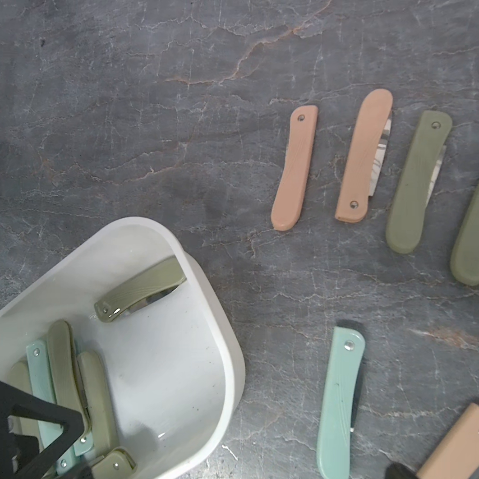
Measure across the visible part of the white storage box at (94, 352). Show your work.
Real span ≈ 17.5 cm
Edges: (35, 281), (189, 468)
Span in pixels = sqrt((189 - 35)^2 + (468 - 281)^2) = 242 px
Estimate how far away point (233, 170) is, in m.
0.274
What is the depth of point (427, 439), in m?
0.196
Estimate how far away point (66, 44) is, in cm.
37.7
